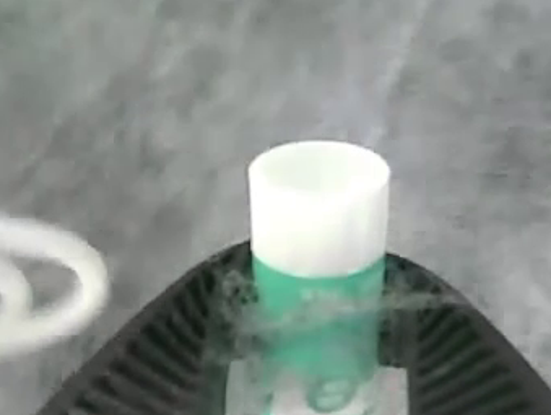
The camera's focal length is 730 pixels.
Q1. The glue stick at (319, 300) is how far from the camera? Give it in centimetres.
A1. 11.5 cm

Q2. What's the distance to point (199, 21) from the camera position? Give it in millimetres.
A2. 175 mm

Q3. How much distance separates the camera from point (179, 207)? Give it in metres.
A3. 0.185 m

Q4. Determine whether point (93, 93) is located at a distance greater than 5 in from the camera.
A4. Yes

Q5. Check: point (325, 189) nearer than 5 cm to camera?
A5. No

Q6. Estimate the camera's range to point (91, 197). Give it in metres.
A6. 0.188 m

